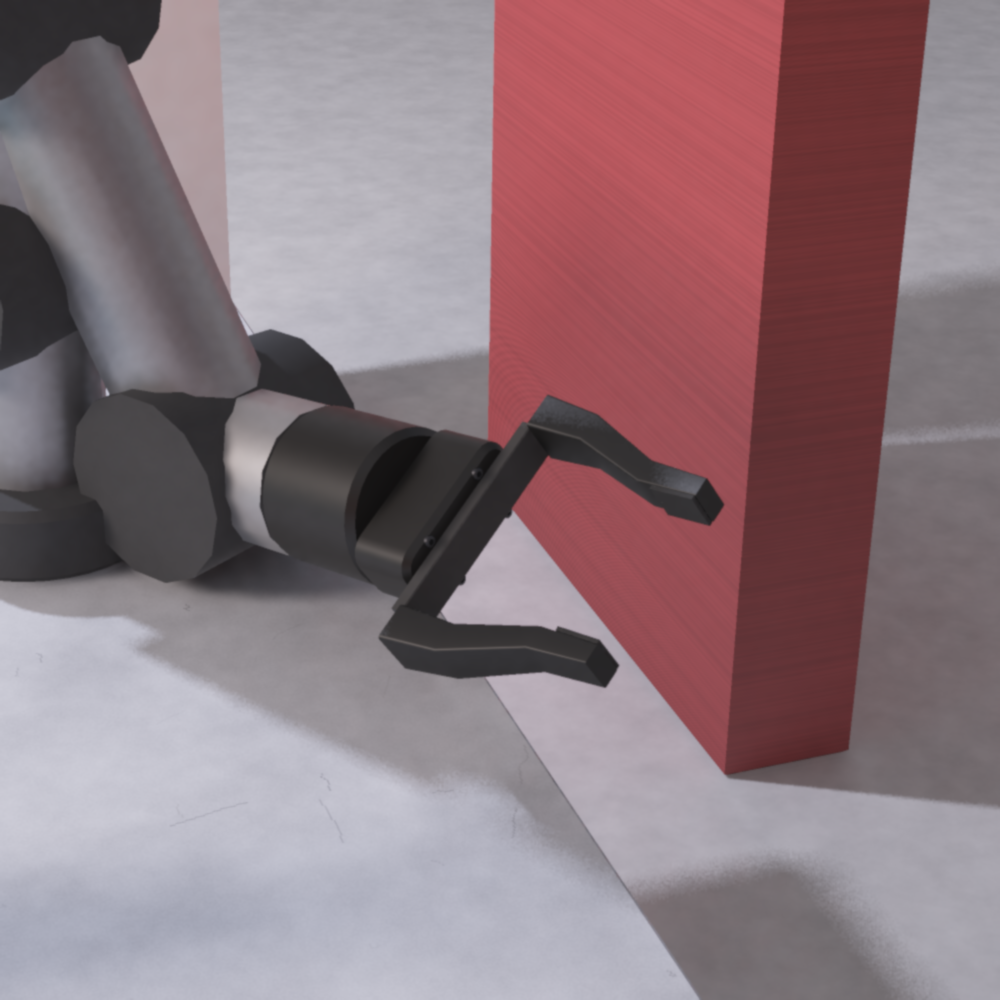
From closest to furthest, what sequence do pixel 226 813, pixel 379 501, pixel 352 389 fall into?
pixel 226 813
pixel 379 501
pixel 352 389

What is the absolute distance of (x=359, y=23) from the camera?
4.524 meters

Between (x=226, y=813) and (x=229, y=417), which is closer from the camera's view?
(x=226, y=813)

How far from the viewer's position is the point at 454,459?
0.834 meters

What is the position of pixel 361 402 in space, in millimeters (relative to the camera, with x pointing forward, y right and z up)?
(2771, -181, 128)

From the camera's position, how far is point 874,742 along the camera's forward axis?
2072 mm

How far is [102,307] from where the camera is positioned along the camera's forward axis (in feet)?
2.896

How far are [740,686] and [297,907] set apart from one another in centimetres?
127.3

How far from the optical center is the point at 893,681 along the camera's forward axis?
217.4cm

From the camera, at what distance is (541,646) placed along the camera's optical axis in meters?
0.760

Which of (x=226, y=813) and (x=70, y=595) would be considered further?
(x=70, y=595)

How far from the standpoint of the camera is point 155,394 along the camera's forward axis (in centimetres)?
89.3

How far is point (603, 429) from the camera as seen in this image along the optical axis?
2.671ft

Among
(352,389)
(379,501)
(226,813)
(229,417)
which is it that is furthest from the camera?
(352,389)

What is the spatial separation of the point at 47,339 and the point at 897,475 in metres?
1.835

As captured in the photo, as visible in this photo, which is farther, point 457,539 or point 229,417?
point 229,417

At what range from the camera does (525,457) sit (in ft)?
2.750

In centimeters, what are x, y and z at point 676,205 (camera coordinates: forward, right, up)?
(193.0, 16.1, 26.8)

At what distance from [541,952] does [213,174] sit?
1.783m

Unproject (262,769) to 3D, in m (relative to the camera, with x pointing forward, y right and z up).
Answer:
(0.807, -0.091, -0.103)

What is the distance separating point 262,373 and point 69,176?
0.400 feet

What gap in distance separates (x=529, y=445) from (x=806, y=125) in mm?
970

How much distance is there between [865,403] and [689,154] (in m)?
0.271
